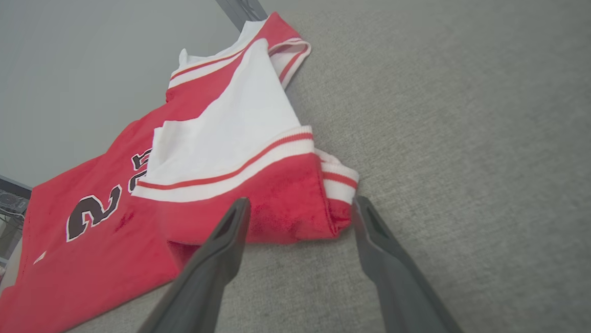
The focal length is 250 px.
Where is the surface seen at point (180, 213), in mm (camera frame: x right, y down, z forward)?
(-67, 28, 148)

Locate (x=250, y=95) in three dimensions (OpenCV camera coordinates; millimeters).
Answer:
(-28, -44, 157)

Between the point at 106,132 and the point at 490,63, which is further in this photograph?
the point at 106,132

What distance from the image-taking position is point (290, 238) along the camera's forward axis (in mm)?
114

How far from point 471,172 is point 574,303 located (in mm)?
47

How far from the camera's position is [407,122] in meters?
0.119

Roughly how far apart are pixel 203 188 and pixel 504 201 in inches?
5.44

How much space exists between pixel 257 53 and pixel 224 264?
0.145m

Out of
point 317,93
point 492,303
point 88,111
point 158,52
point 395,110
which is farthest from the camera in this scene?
point 88,111

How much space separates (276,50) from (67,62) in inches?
26.28

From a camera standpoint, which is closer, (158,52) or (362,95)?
(362,95)

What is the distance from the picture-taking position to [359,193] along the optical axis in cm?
11.3

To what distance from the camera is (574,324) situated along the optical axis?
0.063 metres

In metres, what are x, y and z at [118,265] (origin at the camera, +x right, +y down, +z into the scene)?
(-0.118, 0.066, 0.168)

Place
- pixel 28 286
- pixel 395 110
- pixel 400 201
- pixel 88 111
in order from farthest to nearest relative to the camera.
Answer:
pixel 88 111
pixel 28 286
pixel 395 110
pixel 400 201

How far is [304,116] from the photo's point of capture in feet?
0.516

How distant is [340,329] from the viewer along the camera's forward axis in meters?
0.090

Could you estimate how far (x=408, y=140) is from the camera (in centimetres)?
11.4

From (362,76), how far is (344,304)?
0.121 meters

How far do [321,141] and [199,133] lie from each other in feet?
0.307

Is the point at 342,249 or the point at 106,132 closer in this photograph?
the point at 342,249

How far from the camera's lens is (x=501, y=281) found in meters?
0.075

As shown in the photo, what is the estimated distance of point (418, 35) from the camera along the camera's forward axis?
0.145m
